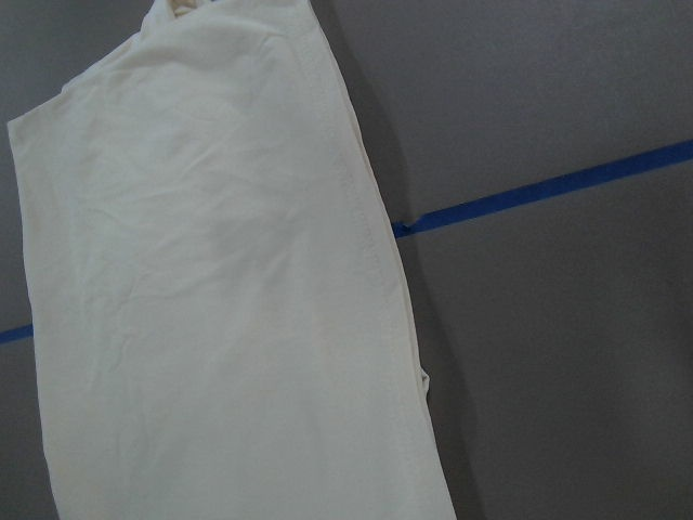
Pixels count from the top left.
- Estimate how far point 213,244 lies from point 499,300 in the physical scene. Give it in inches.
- roughly 7.6 in
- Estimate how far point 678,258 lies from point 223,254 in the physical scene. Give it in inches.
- roughly 10.6 in
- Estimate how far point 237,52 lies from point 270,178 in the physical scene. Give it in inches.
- roughly 3.8 in
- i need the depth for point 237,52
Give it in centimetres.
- roughly 35.2 cm
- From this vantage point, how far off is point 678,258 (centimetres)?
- roughly 25.3 cm
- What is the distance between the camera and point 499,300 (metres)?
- roughly 0.281 m
